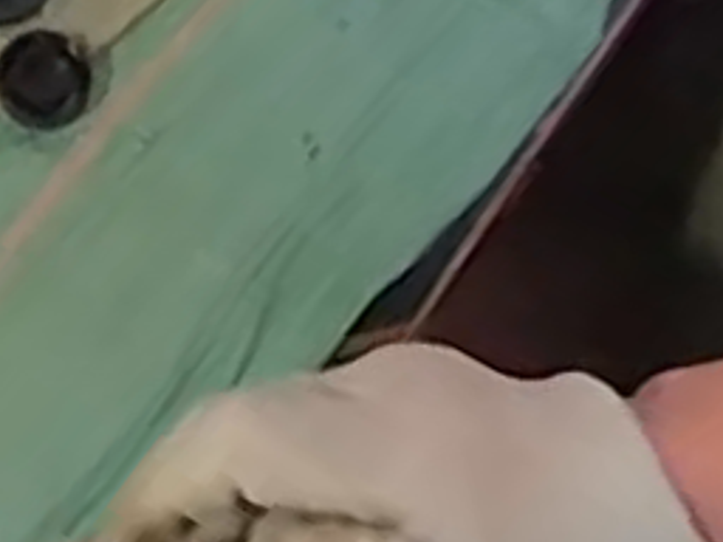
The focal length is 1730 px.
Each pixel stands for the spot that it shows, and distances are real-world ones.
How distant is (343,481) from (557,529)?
0.047 metres

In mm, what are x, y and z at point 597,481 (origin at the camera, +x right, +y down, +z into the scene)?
(51, 45, 384)

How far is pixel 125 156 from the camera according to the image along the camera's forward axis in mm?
498

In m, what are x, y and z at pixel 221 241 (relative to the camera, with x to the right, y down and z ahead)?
(-0.040, -0.008, 0.489)

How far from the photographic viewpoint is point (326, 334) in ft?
1.565

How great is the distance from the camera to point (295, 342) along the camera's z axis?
47.6 centimetres

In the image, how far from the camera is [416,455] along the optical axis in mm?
375

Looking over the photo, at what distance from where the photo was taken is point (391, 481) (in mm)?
375

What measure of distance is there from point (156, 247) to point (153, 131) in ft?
0.117

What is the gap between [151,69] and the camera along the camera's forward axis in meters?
0.507

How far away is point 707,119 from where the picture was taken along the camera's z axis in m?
0.901

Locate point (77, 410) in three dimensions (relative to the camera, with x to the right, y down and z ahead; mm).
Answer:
(-77, 38, 468)

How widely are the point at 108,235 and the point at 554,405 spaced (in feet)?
0.512

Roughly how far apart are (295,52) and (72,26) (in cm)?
6.9

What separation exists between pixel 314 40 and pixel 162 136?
0.174 feet

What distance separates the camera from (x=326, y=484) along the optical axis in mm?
373

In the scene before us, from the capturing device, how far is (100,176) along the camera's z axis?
1.627 ft
